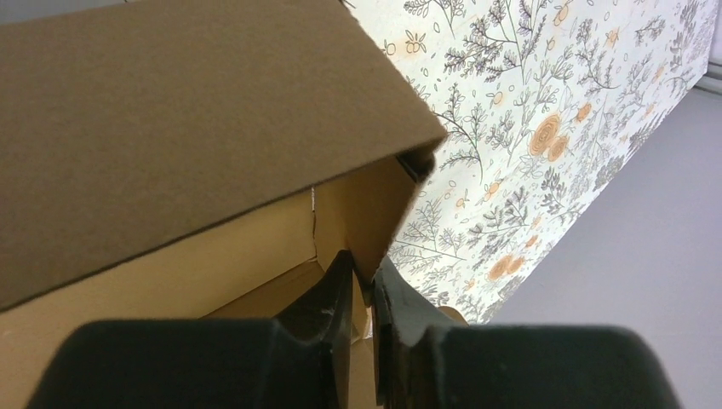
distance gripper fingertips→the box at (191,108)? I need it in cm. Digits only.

9.1

